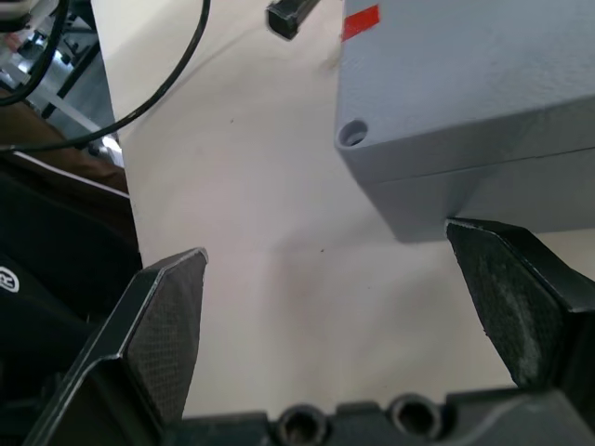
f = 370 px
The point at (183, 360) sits 0.08 m from the camera.
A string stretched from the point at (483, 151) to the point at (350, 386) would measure 0.08 m.
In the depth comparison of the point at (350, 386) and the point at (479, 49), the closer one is the point at (479, 49).
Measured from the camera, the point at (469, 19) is 0.08 m away.
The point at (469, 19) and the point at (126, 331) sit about 0.09 m from each other.
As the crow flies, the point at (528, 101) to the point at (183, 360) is 0.08 m.
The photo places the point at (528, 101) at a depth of 0.06 m.
